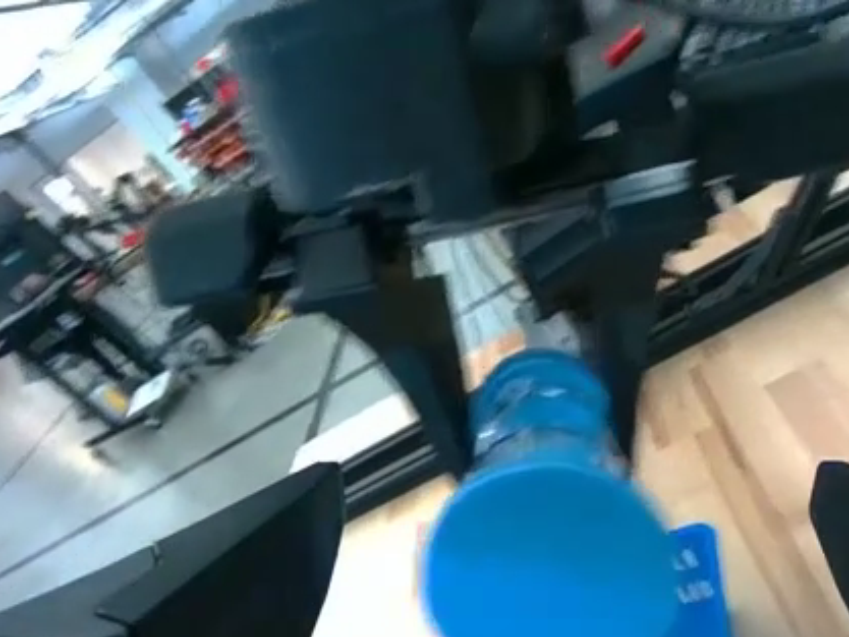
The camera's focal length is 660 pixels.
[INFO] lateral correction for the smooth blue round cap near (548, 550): left 6 millimetres
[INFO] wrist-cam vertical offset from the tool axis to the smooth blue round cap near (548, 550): down 8 millimetres
